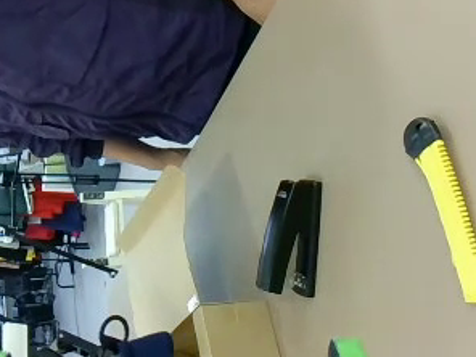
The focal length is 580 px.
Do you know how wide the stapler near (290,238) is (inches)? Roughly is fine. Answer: It's about 2 inches across.
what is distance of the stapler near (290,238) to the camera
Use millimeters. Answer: Approximately 558 millimeters.
